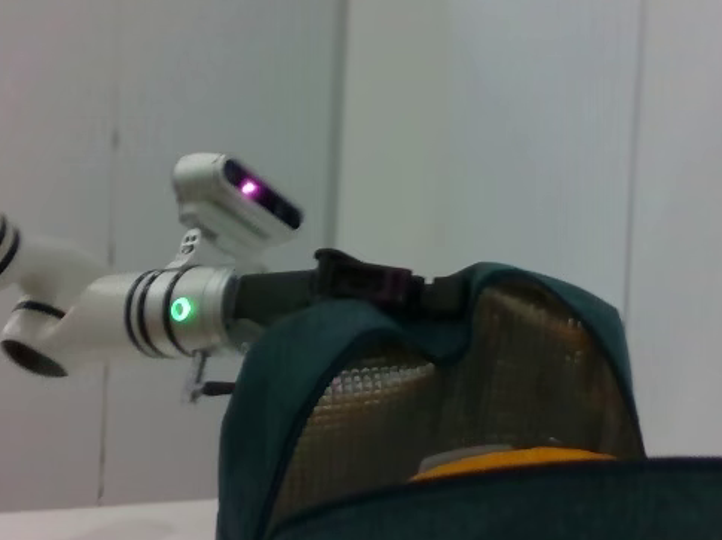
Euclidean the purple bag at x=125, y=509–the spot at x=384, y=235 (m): Purple bag not found
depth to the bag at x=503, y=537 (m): 0.30
